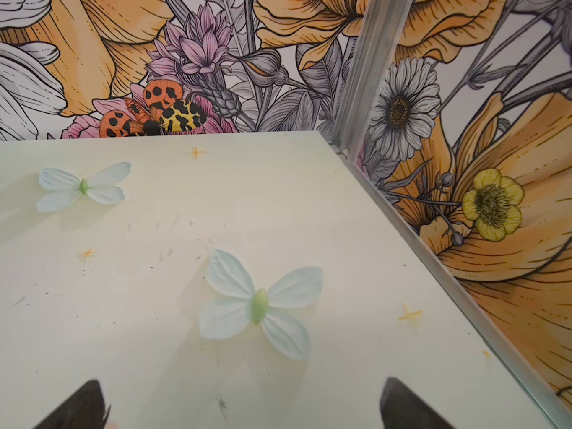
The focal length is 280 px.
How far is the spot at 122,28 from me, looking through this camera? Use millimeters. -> 319 mm
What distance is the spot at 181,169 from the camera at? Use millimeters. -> 344 mm
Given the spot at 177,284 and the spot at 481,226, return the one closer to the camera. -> the spot at 177,284
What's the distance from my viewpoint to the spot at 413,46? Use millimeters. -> 386 mm
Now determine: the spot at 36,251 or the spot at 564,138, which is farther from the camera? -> the spot at 564,138
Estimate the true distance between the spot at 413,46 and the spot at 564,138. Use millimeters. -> 197 mm
